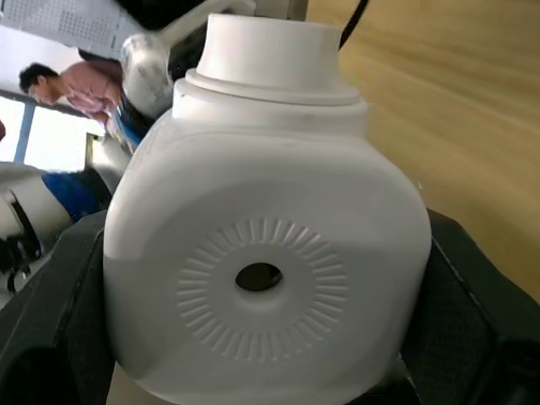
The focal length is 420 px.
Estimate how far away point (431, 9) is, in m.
0.40
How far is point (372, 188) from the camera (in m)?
0.07
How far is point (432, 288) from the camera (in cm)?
7.3
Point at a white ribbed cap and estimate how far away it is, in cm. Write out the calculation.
Location: (269, 59)
Endpoints: (271, 100), (280, 20)
Apparent size = sqrt((280 - 271)^2 + (100 - 20)^2) = 81 px
Physical size ≈ 1.3 cm
Depth = focal length * physical size / apparent size = 420 * 1.3 / 81 = 6.7 cm
